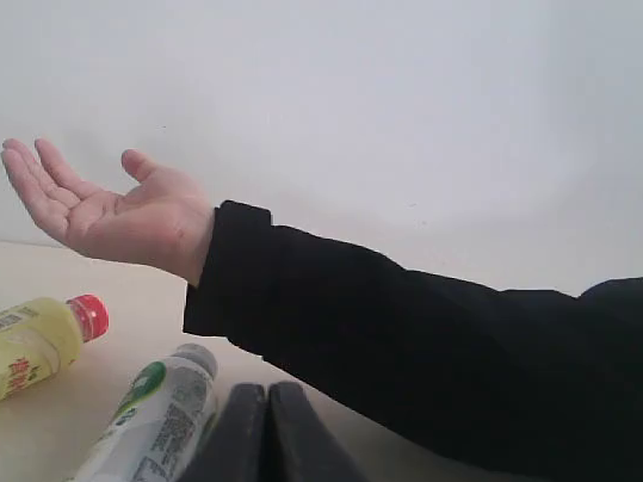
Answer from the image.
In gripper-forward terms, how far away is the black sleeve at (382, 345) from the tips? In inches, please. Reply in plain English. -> 7.6 in or so.
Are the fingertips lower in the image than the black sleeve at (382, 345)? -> Yes.
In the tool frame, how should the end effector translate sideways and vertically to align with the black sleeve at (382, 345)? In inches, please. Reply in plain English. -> Shift 2.7 in right and 3.4 in down.
